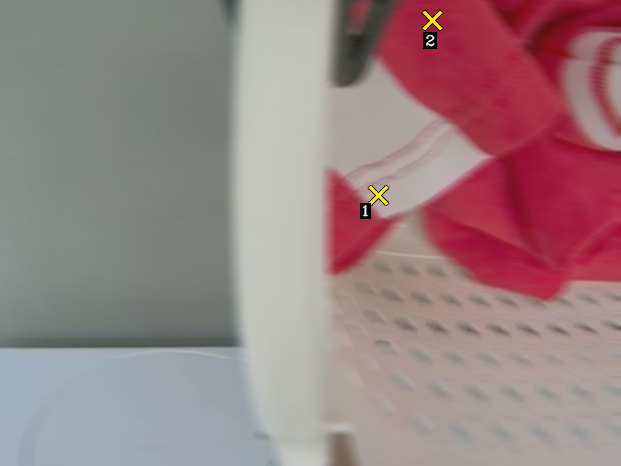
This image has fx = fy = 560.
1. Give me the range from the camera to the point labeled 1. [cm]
13.8 cm
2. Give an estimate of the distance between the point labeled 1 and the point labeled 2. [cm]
4.3 cm
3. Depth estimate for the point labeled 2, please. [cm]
11.7 cm
